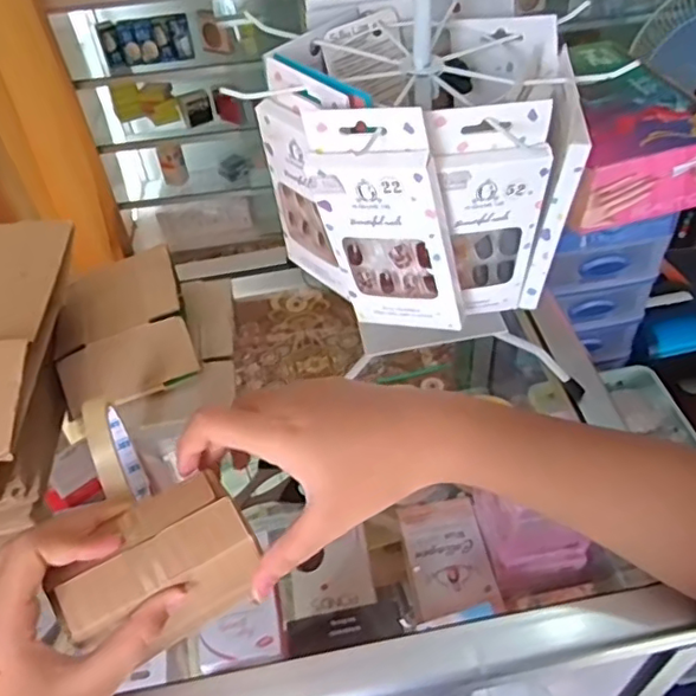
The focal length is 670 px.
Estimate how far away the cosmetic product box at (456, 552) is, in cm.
60.2
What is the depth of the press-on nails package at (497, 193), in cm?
38.5
